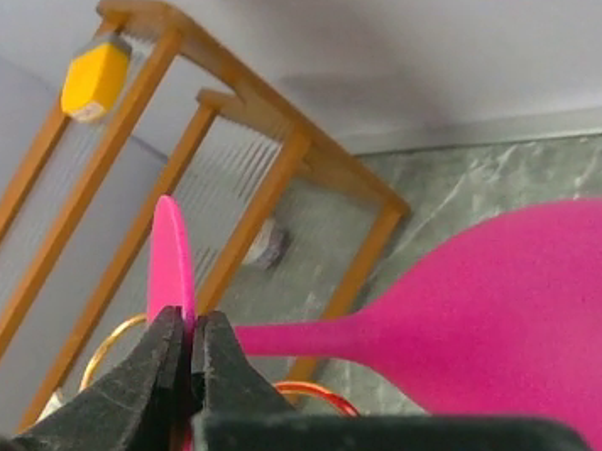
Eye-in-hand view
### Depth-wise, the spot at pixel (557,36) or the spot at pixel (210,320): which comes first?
the spot at pixel (210,320)

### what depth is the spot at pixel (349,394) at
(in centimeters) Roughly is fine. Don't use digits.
fifty-seven centimetres

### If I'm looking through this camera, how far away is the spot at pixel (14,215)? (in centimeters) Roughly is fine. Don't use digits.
forty-five centimetres

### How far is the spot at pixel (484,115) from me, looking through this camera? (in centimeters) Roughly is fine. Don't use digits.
sixty-two centimetres

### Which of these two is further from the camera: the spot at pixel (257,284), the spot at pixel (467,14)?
the spot at pixel (257,284)

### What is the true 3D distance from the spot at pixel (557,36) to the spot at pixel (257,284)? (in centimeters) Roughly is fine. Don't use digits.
thirty-five centimetres

